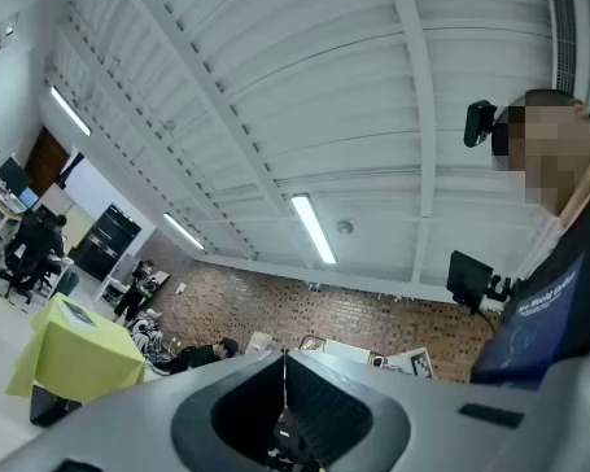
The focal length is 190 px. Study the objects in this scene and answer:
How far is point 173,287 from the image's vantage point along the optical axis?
15.608ft

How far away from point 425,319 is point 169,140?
4.352 m

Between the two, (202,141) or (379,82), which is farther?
(202,141)

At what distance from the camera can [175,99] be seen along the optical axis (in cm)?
184.5

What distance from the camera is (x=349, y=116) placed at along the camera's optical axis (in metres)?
1.532

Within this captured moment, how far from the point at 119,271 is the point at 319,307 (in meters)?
8.471

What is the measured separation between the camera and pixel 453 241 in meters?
2.028

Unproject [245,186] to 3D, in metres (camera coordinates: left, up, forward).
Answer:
(0.692, 0.718, 2.707)

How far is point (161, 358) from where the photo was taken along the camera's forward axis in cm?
274.2

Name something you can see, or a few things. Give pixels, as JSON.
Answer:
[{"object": "table", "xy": [77, 357]}]

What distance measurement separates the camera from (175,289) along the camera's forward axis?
15.231ft

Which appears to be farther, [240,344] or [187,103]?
[240,344]

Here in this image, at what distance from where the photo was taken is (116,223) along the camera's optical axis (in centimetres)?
671.4

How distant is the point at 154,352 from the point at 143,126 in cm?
378.7

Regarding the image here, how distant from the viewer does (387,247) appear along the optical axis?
2.583 meters

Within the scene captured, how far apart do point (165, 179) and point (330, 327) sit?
12.798 feet

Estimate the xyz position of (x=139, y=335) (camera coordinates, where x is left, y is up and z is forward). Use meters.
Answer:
(2.453, -1.537, 2.331)

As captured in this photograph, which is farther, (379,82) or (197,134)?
(197,134)
